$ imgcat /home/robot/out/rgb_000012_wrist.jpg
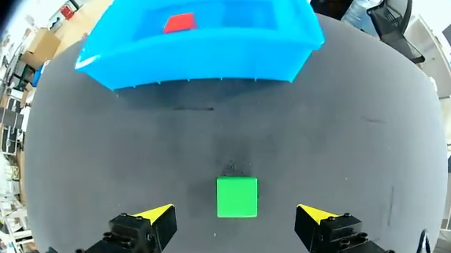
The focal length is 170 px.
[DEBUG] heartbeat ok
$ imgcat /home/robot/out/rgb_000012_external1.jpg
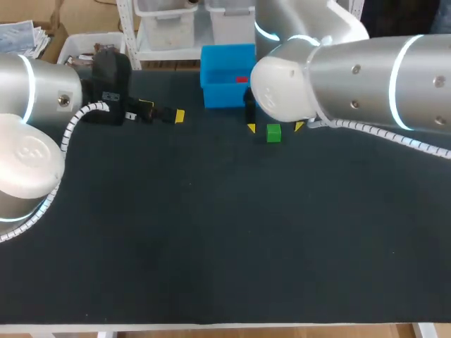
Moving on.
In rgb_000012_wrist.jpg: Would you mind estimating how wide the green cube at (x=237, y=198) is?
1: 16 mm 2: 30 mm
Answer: 2
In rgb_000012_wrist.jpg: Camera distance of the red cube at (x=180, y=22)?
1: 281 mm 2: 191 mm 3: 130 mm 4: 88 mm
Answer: 3
